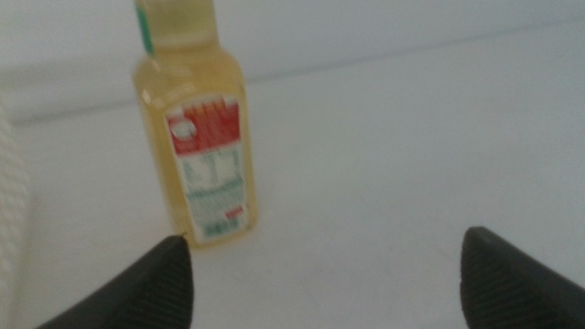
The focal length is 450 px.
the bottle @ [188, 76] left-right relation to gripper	left
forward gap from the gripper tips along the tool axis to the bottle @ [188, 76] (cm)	13.9
